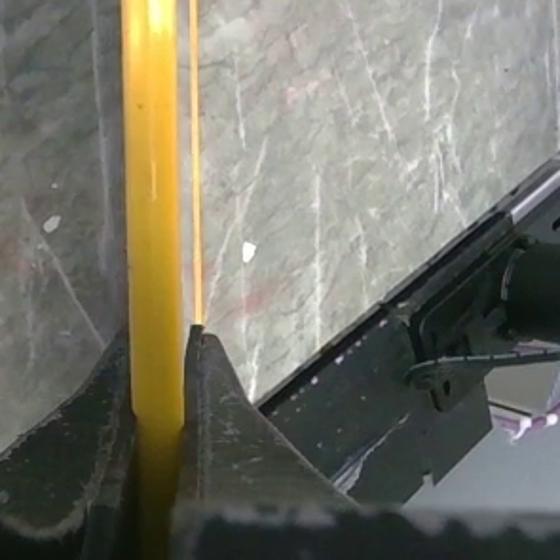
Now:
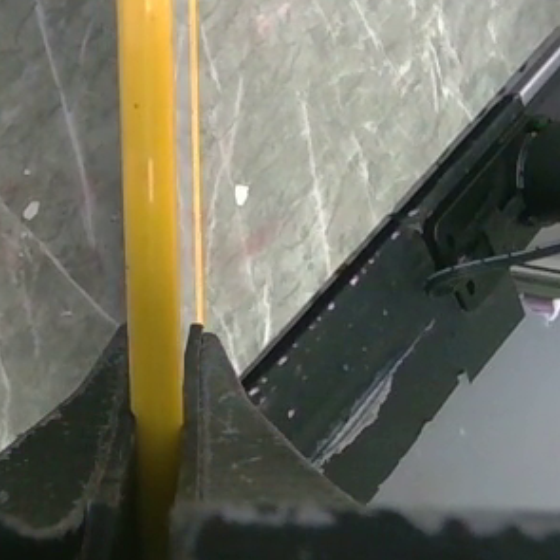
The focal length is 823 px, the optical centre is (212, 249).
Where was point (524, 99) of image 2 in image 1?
[515, 218]
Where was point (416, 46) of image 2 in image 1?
[425, 147]
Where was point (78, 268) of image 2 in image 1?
[85, 290]
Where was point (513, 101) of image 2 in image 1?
[504, 218]
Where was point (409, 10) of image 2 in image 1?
[423, 113]
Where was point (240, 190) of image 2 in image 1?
[247, 248]
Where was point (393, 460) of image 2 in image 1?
hidden
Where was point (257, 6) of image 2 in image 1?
[289, 78]
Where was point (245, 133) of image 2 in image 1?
[261, 194]
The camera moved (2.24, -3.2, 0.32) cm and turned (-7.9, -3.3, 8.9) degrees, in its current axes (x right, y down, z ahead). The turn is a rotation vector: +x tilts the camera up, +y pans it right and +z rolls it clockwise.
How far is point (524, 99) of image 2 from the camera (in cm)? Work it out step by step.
Match in image 1: (515, 218)
Lens distortion: small
Without the rotation = (515, 218) rotated by (7.9, 3.3, -8.9) degrees = (558, 49)
Shift in y = 49 - 99 = -50 px
Pixels from centre = 49 - 249 = -200 px
Depth = (focal length * move down - pixels from centre * move ahead) / shift = (823 * (-3.2) - (-200) * 0.32) / (-50) = (-2633.6 - (-64)) / (-50) = -2569.6 / (-50) = 51.4 cm
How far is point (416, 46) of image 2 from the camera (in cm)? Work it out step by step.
Match in image 1: (425, 147)
Lens distortion: small
Without the rotation = (425, 147) rotated by (7.9, 3.3, -8.9) degrees = (455, -11)
Shift in y = -11 - 46 = -57 px
Pixels from centre = -11 - 249 = -260 px
Depth = (focal length * move down - pixels from centre * move ahead) / shift = (823 * (-3.2) - (-260) * 0.32) / (-57) = (-2633.6 - (-83.2)) / (-57) = -2550.4 / (-57) = 44.7 cm
